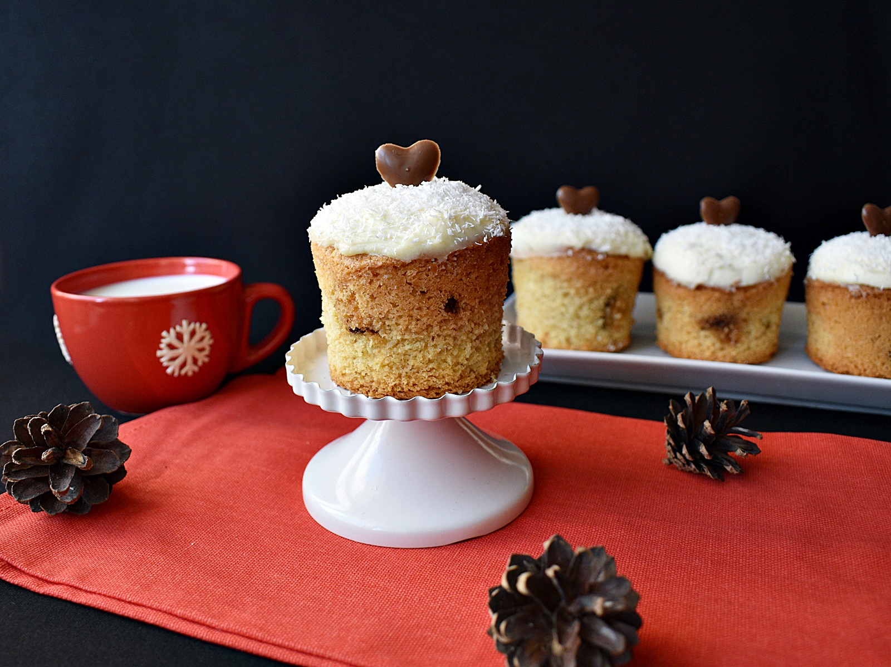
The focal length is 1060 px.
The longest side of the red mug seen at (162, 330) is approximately 117 millimeters.
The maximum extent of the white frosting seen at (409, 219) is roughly 74 millimeters.
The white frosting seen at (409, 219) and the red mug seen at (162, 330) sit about 183 millimeters from each other.
